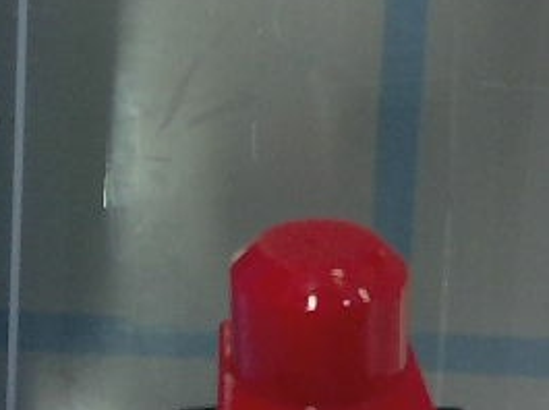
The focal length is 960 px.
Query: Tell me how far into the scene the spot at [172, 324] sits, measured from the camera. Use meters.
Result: 0.231
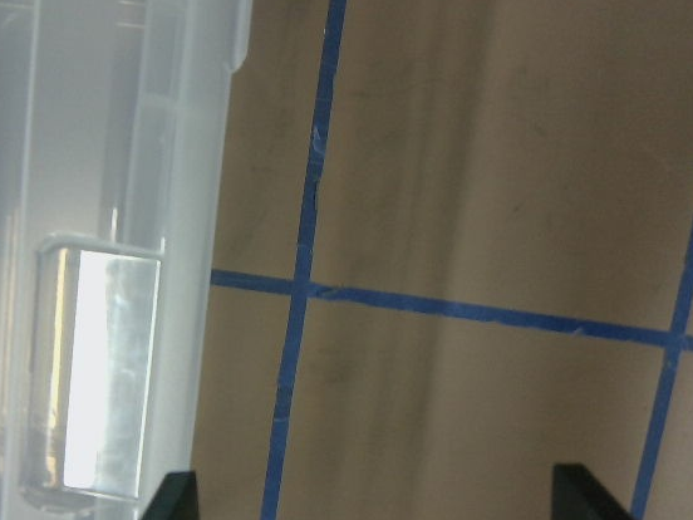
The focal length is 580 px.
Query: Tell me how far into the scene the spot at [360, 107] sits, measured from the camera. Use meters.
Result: 0.350
